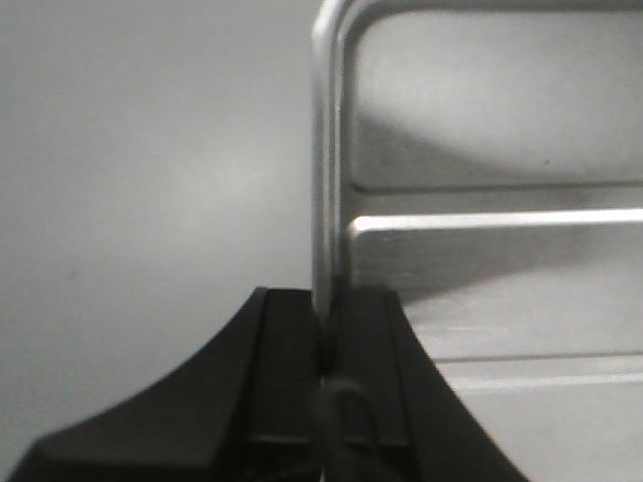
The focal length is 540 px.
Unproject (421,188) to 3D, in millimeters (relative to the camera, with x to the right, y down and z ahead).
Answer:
(23, -12, 126)

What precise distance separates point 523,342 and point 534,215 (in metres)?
0.04

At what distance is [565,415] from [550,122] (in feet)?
0.29

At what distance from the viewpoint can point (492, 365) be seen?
0.15 metres

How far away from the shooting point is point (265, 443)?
0.08 metres

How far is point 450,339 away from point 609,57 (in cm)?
7.7

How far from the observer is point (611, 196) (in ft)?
0.44

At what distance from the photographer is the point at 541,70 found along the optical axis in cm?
12.1

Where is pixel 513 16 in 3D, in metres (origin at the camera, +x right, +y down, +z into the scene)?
(0.042, -0.049, 0.118)

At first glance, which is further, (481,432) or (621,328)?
(621,328)

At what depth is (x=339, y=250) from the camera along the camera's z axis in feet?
0.40

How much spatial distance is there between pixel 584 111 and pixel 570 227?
0.03m

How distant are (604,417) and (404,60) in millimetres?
121

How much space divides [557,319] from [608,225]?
2.7 cm

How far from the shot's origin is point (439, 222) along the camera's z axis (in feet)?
0.42

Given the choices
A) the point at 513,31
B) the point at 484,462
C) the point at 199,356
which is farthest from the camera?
the point at 513,31

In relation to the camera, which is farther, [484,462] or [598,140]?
[598,140]

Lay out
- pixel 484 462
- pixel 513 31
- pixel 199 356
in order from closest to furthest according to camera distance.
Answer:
pixel 484 462 < pixel 199 356 < pixel 513 31

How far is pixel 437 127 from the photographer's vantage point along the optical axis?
12.1cm

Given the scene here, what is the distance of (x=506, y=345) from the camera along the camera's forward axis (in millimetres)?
146

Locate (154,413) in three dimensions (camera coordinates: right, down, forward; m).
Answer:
(-0.021, 0.022, 0.071)

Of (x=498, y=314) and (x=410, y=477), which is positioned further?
(x=498, y=314)

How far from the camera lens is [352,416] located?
0.252ft
